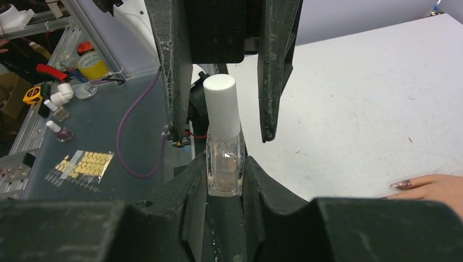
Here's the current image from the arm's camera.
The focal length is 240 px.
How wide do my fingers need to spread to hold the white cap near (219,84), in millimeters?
14 millimetres
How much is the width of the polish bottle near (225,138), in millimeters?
18 millimetres
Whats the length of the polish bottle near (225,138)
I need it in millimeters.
63 millimetres
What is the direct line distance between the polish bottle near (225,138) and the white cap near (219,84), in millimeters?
29 millimetres
